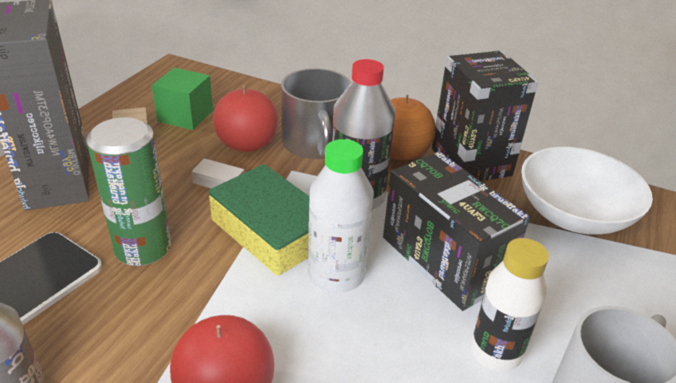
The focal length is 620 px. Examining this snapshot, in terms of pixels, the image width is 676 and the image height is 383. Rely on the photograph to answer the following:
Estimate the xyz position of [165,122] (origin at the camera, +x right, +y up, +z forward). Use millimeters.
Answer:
(-216, 86, 772)

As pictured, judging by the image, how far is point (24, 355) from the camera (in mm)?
429

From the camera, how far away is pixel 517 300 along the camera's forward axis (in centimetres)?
45.1

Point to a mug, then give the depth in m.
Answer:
[309,114], 0.689 m

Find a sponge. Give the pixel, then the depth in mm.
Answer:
[264, 217], 578 mm

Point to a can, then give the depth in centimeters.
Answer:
(131, 190), 51.9 centimeters

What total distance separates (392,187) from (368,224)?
0.062 m

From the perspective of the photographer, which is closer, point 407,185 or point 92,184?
point 407,185

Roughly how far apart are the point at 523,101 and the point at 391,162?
16.4cm

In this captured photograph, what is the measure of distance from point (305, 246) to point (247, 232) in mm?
56

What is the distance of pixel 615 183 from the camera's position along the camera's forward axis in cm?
67.5

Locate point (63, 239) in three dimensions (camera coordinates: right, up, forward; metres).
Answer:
(-0.262, -0.046, 0.589)

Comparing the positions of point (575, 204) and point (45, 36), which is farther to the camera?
point (575, 204)

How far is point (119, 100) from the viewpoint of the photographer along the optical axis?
2.667 feet

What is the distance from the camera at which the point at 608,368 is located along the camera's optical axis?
476 millimetres

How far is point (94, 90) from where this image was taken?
7.936 ft

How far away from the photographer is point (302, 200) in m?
0.600

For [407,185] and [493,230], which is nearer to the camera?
[493,230]

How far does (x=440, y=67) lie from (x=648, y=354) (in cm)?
237.2

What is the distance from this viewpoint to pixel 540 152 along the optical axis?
682 millimetres
